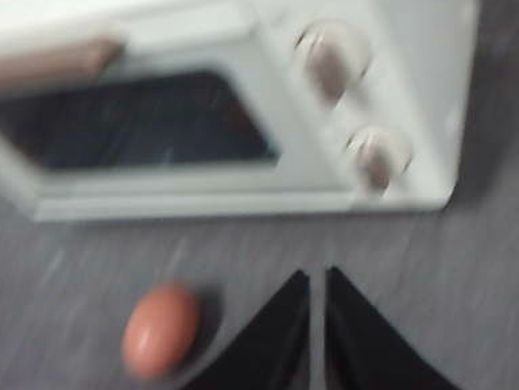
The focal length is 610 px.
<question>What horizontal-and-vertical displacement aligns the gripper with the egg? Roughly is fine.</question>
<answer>The offset is 0.09 m left and 0.17 m down.</answer>
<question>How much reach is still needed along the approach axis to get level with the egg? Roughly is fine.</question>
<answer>It's 0.21 m.</answer>
